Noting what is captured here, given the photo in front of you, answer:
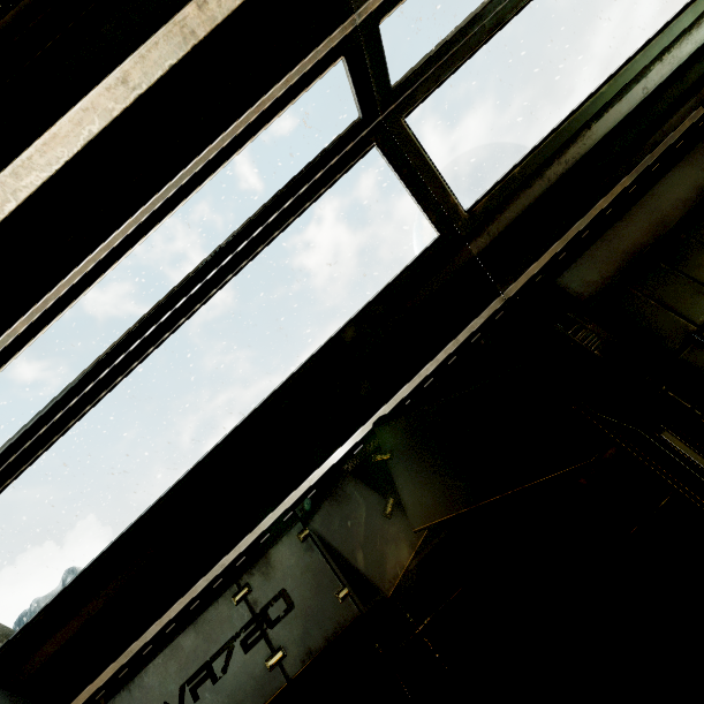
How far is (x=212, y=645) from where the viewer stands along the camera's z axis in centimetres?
209

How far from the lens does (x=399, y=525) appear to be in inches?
78.9

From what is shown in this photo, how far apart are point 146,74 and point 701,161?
2.95 m

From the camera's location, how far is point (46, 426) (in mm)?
1816

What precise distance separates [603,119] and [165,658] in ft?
13.3

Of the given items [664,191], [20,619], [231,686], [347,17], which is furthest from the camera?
[20,619]

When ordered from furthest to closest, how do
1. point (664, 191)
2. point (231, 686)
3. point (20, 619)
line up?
1. point (20, 619)
2. point (664, 191)
3. point (231, 686)

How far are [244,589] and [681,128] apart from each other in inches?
151

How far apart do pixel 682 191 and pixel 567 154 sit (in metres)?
0.75

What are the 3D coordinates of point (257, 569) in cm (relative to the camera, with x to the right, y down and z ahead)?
(-55, 128, 216)

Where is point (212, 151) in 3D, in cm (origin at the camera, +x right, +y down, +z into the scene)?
(-55, -79, 147)

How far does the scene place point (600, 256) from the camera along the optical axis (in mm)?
2198

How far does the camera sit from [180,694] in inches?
80.9

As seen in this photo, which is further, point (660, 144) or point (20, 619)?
point (20, 619)

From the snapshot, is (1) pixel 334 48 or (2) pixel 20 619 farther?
(2) pixel 20 619

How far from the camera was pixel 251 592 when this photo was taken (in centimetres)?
213

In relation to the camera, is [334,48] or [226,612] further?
[226,612]

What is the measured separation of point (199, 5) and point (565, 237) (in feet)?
6.95

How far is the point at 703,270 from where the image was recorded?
2.03 meters

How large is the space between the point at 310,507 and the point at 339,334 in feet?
3.42

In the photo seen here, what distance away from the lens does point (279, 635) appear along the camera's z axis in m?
2.01

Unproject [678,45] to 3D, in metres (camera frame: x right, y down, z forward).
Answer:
(1.91, -1.79, 2.15)

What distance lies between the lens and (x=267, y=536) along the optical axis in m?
2.21
